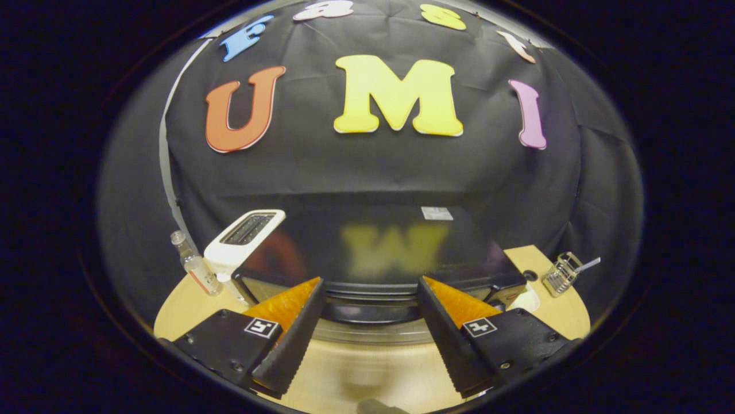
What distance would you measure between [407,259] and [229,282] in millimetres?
306

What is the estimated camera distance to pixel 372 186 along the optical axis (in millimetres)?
495

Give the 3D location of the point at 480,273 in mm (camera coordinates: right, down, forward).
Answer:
(114, 78, 160)

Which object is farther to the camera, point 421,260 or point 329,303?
point 421,260

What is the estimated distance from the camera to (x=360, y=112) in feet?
1.40

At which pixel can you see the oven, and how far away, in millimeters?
(379,253), 207 millimeters

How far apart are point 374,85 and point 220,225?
72.1 cm

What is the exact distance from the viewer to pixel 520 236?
1.798ft

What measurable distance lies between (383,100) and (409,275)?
47.6cm

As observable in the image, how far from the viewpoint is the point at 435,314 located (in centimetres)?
9.5

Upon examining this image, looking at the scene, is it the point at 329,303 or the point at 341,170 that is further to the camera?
the point at 341,170

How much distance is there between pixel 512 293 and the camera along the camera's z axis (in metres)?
0.14

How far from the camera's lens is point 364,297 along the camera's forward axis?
0.15 metres

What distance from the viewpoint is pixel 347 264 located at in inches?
7.39

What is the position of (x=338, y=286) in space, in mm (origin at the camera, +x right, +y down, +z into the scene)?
(-32, 82, 157)

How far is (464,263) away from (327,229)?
0.628 ft

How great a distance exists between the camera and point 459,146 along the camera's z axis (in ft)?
1.49

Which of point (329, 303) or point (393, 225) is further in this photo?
point (393, 225)
